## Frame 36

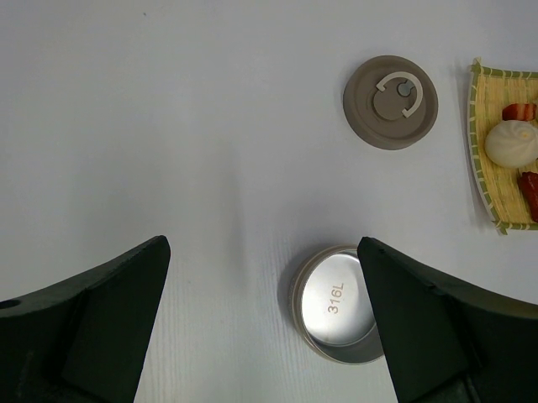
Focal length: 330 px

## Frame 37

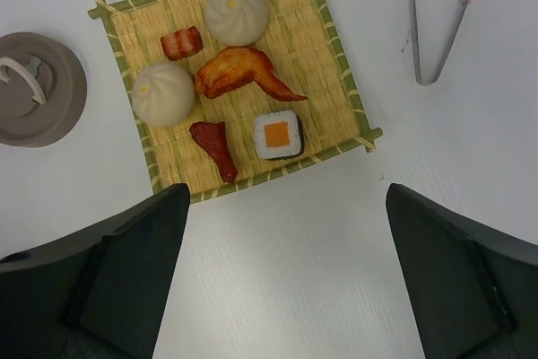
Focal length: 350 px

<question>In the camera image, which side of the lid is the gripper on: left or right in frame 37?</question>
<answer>right</answer>
